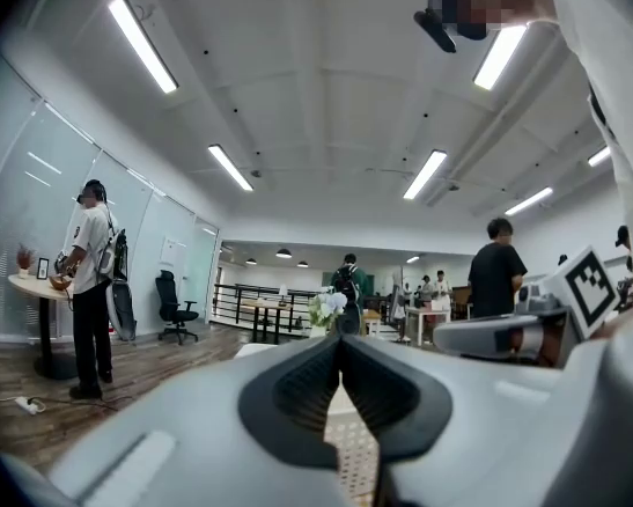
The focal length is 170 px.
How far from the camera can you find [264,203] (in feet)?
13.864

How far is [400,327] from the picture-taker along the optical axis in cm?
327.0

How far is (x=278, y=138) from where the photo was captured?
2789 mm

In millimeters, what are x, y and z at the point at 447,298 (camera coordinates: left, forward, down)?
(-2853, 3182, 1013)

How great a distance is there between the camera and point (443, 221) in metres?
3.635

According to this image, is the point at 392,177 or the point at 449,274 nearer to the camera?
the point at 392,177

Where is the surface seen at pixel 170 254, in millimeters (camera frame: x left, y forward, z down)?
(2594, 2664, 26)

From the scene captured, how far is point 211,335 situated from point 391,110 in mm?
4849

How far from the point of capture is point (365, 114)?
6.982 ft

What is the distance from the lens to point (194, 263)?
3285 millimetres

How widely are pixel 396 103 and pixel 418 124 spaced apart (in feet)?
1.593

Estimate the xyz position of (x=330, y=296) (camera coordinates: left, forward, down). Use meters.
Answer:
(-0.050, 0.632, 0.161)

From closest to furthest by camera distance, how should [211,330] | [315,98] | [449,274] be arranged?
[315,98] < [211,330] < [449,274]

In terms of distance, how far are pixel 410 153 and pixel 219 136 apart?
3.412m

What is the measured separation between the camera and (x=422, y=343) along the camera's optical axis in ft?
10.014

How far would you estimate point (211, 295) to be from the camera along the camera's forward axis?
3745 millimetres

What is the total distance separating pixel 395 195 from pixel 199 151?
446.0 cm

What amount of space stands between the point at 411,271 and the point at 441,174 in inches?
107.07

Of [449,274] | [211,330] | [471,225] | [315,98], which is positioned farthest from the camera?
[449,274]

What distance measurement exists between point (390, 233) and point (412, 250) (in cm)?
64.1

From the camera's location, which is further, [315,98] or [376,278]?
[376,278]

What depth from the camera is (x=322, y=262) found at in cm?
482.8

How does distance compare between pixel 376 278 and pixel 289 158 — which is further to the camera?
pixel 376 278
